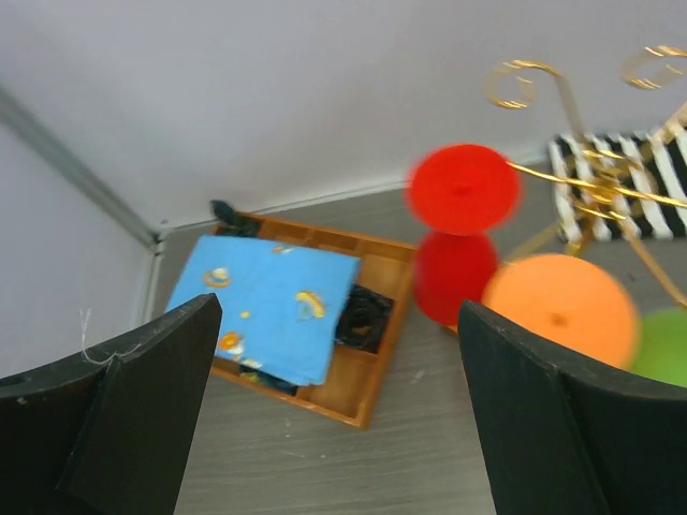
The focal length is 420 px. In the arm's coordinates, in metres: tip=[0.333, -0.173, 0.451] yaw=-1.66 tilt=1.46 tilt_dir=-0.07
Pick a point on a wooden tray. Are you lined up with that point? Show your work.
Wooden tray: pixel (347, 397)
Going straight down, the gripper lands at: (417, 463)
Gap right in the image ≈ -0.086 m
Gap up in the image ≈ 0.082 m
Image right, in the arm's axes = (cos(yaw), sin(yaw)) = (cos(-1.66), sin(-1.66)) = (-0.089, -0.996)
Image up, in the arm's axes = (-sin(yaw), cos(yaw)) = (0.996, -0.089)
Move = gap right · image right + gap up · image up = -0.086 · (-0.089, -0.996) + 0.082 · (0.996, -0.089) = (0.089, 0.078) m
Goal = tip + move = (0.333, -0.173) + (0.089, 0.078) = (0.422, -0.095) m
Length of the move = √(0.089² + 0.078²) = 0.118 m
Lined up (within 0.02 m)? 0.118 ≥ 0.02, so no
